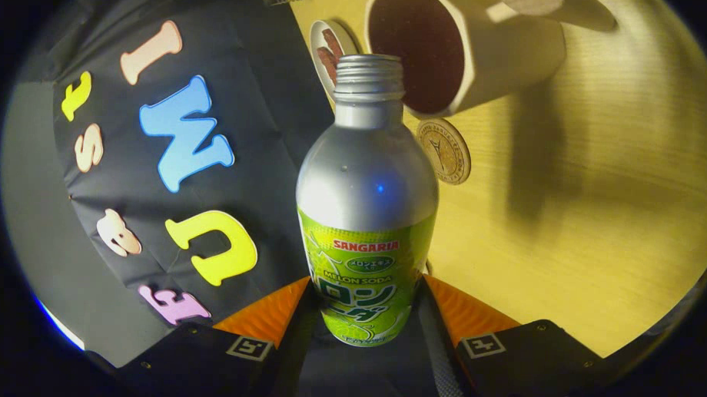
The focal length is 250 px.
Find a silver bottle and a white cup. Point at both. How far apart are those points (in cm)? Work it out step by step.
Silver bottle: at (366, 202), depth ≈ 8.5 cm
White cup: at (483, 48), depth ≈ 7.3 cm
Gap in the image plane ≈ 7.7 cm
Depth gap = 8.5 − 7.3 = 1.2 cm
Distance = √(gap in the image plane² + depth gap²) = √(7.7² + 1.2²) = 7.8 cm
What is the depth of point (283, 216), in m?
0.78
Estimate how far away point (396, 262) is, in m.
0.10
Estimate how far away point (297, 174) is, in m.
0.76
